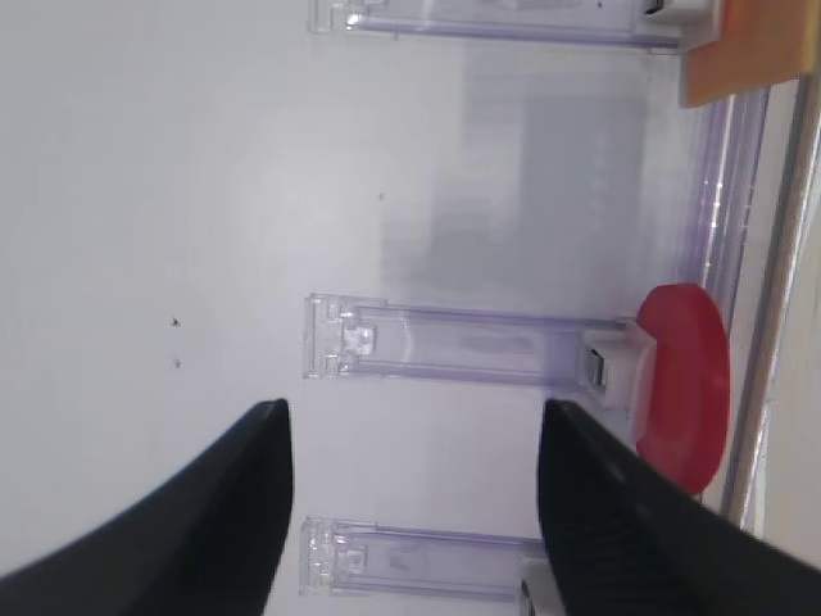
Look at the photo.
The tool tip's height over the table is 166 mm.
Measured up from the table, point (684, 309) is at 56 mm.
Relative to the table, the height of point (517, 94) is 0 mm.
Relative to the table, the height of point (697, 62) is 20 mm.
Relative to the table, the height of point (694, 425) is 75 mm.
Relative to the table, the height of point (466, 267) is 0 mm.
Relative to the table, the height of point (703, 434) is 77 mm.
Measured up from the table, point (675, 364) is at 57 mm.
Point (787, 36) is 83 mm above the table.
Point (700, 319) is 64 mm above the table.
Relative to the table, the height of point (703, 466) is 76 mm.
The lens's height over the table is 279 mm.
